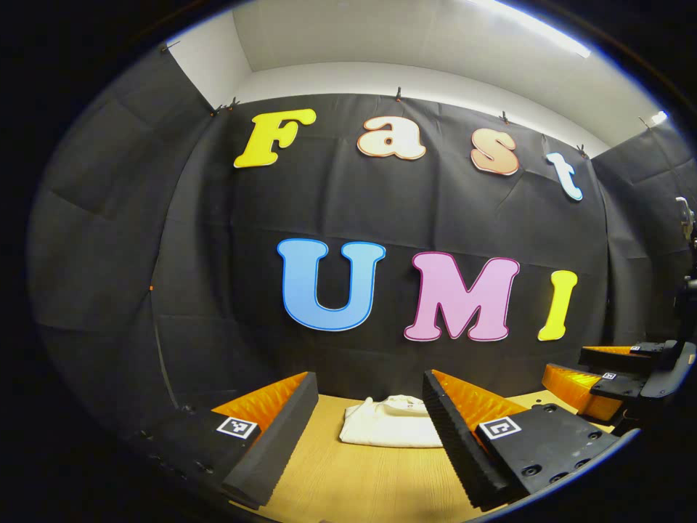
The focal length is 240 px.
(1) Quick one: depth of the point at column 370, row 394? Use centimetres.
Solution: approx. 71.8 centimetres
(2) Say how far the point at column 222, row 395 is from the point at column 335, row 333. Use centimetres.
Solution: approx. 60.4 centimetres
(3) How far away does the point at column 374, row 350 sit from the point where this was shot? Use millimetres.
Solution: approx. 701 millimetres
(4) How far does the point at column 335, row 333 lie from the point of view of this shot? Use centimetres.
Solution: approx. 71.8 centimetres
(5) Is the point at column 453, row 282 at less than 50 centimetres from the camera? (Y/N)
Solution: N
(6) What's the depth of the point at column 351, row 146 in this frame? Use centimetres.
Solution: approx. 70.7 centimetres
